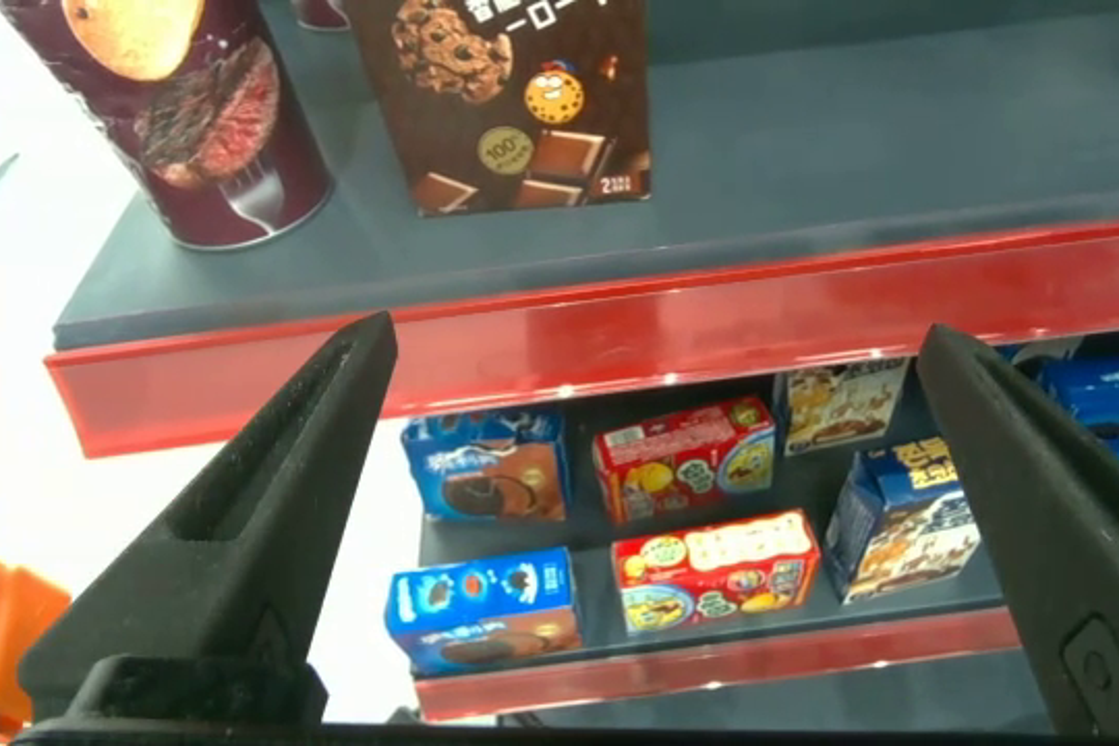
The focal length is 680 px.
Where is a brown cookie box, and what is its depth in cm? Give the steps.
Pixel: (504, 148)
Edges: (383, 108), (648, 100)
Apparent size = √((648 − 383)² + (108 − 100)²) = 265 px
Physical size ≈ 8.6 cm
Distance = focal length × physical size / apparent size = 680 × 8.6 / 265 = 22.1 cm
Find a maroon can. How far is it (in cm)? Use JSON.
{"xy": [168, 63], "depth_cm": 20.3}
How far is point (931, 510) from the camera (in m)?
0.449
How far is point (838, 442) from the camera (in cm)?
64.5
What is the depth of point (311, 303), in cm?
23.0
